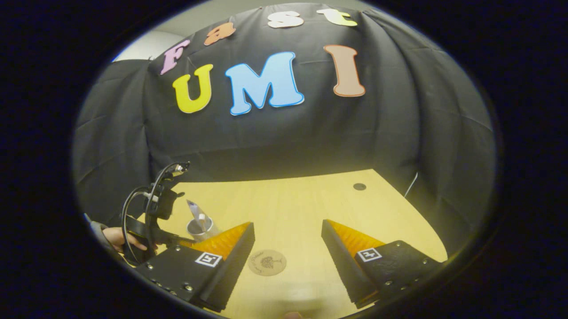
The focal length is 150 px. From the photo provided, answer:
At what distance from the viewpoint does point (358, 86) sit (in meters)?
0.474

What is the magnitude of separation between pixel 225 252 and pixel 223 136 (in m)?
0.699

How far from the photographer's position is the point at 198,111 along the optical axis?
0.646 m

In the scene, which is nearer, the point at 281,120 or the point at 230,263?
the point at 230,263

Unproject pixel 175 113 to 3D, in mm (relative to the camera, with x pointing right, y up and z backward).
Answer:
(-686, 361, -651)

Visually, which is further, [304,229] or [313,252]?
[304,229]

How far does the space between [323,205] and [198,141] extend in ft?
2.422

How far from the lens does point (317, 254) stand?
25.5 cm

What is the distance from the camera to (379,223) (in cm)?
30.3

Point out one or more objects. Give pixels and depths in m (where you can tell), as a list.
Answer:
- black cloth wall (284,132): 0.619 m
- coaster (266,262): 0.241 m
- cup (199,227)

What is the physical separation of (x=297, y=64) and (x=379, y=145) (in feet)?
1.835

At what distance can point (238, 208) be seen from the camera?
47.9cm

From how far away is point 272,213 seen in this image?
1.436ft

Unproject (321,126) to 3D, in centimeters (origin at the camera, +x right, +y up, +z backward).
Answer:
(16.2, 18.0, -58.4)

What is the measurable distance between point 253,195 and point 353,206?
0.387 meters

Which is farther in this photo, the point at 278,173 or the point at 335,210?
the point at 278,173

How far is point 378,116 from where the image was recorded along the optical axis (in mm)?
513

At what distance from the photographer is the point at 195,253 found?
6.4 centimetres
